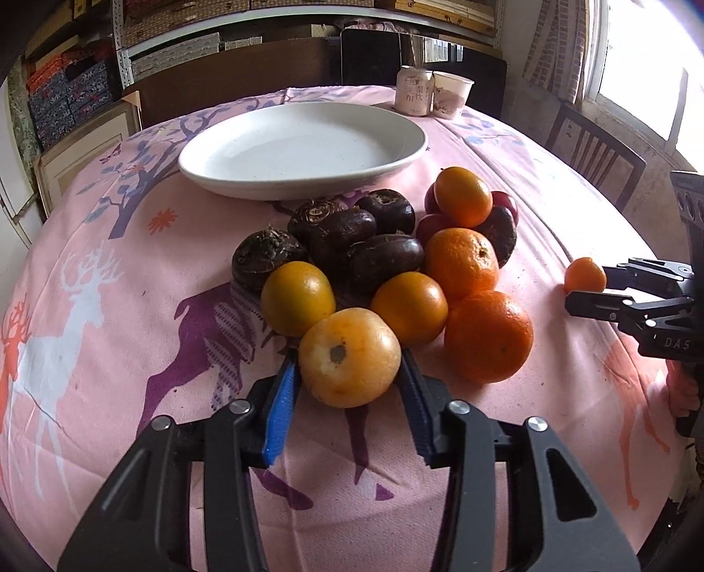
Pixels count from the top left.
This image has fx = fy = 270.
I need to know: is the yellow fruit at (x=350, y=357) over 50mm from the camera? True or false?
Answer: true
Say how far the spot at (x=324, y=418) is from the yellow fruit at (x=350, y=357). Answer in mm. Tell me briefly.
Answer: 38mm
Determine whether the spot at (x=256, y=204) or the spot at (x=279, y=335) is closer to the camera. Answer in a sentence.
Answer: The spot at (x=279, y=335) is closer.
